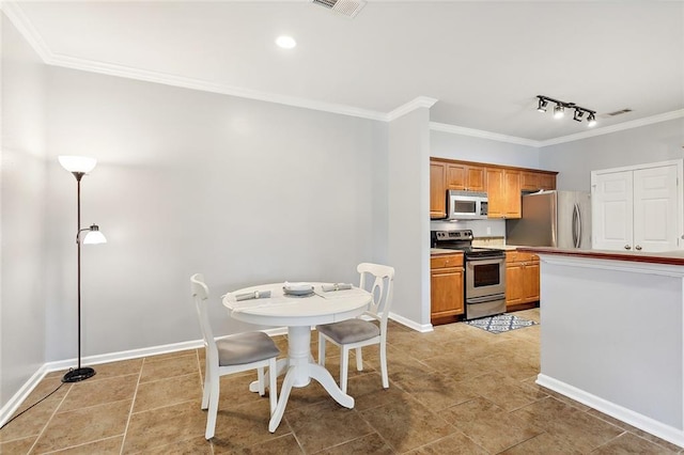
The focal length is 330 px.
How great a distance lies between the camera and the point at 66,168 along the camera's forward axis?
259 cm

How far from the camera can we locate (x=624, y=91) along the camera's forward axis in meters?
3.62

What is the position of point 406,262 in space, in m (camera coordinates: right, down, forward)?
(0.81, 0.44, 4.13)

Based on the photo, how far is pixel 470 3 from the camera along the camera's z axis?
219 cm

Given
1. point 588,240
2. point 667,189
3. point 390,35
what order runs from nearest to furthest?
point 390,35 → point 667,189 → point 588,240

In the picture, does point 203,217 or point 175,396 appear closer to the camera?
point 175,396

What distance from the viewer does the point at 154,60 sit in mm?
2945

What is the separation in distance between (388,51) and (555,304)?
2.47m

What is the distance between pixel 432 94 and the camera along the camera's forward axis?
3.73m

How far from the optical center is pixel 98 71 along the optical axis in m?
3.02

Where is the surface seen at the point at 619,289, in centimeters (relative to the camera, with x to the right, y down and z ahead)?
(183, 41, 218)

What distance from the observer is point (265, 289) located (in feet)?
8.80

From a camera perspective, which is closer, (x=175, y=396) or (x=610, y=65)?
(x=175, y=396)

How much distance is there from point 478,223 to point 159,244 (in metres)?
4.48

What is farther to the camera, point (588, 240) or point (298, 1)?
point (588, 240)

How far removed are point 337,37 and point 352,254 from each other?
8.05 ft

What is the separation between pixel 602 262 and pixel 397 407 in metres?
1.73

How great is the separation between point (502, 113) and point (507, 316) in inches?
108

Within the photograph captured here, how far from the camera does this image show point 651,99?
12.6ft

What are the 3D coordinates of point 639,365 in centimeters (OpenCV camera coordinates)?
(188, 87, 208)

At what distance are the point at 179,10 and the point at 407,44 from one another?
1710mm

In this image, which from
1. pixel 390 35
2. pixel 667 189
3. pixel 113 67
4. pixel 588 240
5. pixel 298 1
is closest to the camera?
pixel 298 1

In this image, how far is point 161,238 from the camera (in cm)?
326
